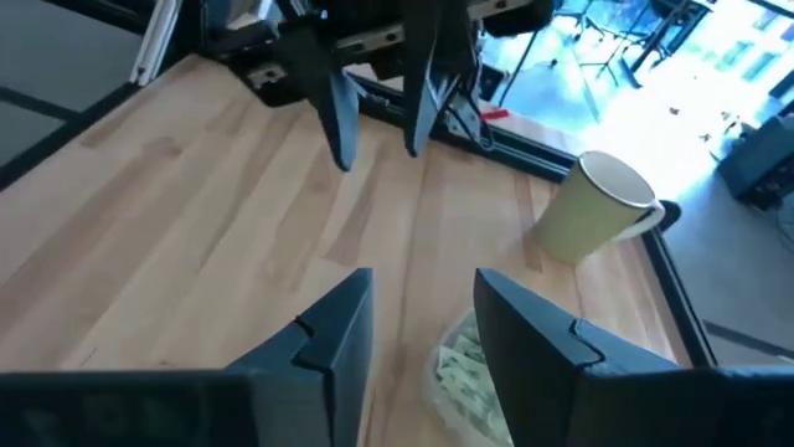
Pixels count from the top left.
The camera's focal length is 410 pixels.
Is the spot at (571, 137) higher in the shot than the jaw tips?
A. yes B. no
A
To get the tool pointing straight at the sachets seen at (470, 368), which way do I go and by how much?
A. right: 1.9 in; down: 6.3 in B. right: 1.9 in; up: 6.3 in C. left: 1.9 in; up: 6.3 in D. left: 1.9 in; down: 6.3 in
A
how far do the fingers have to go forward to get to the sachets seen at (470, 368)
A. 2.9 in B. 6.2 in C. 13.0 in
B
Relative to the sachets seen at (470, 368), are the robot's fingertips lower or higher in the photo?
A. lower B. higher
B
